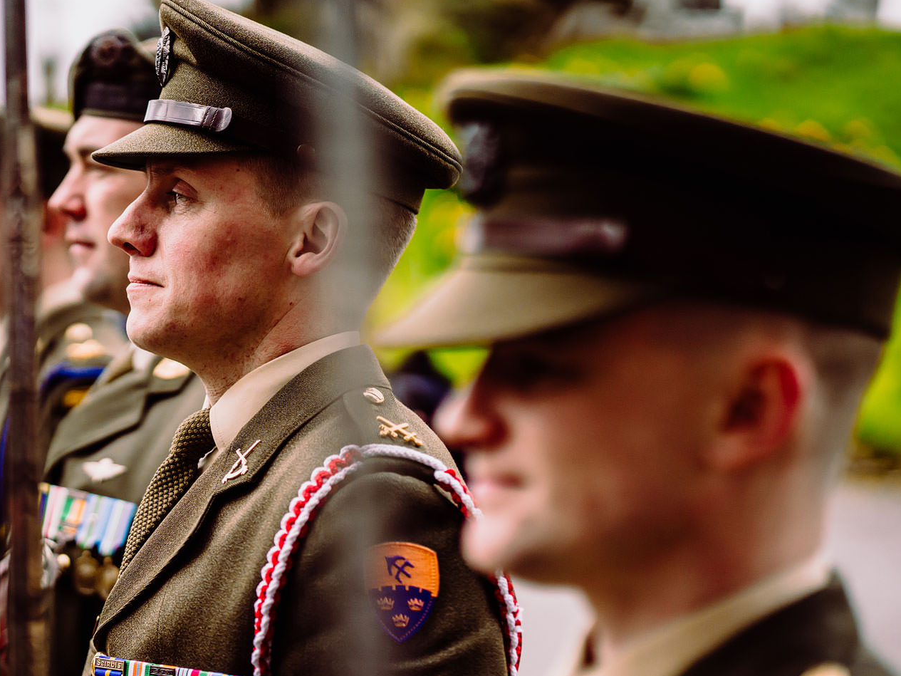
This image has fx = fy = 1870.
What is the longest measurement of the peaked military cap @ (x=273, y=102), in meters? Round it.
about 0.26 meters
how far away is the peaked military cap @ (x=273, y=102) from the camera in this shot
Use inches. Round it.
about 61 inches
